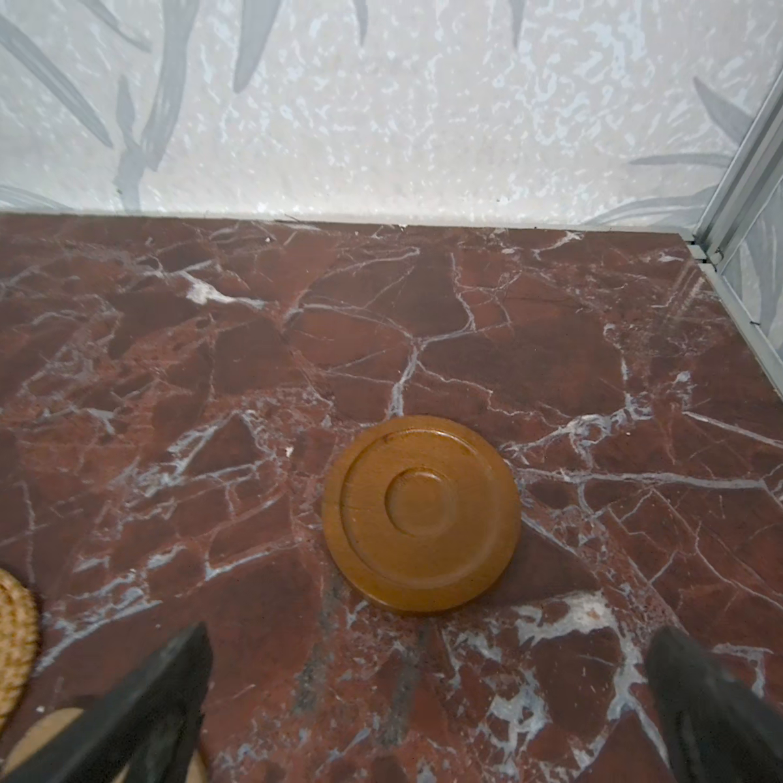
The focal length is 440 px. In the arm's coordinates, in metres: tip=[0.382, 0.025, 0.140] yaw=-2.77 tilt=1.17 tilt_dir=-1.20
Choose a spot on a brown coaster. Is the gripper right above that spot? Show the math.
Brown coaster: pixel (419, 513)
Where the gripper would land: (413, 724)
Gap right in the image ~ 0.003 m
Gap up in the image ~ 0.088 m
Image right, in the arm's axes = (cos(yaw), sin(yaw)) = (cos(-2.77), sin(-2.77)) = (-0.932, -0.363)
Image up, in the arm's axes = (-sin(yaw), cos(yaw)) = (0.363, -0.932)
Move = gap right * image right + gap up * image up = 0.003 * (-0.932, -0.363) + 0.088 * (0.363, -0.932) = (0.029, -0.083) m
Target = tip + move = (0.382, 0.025) + (0.029, -0.083) = (0.411, -0.058) m
Length of the move = sqrt(0.029**2 + (-0.083)**2) = 0.088 m
Lined up (within 0.02 m)? 0.088 >= 0.02, so no
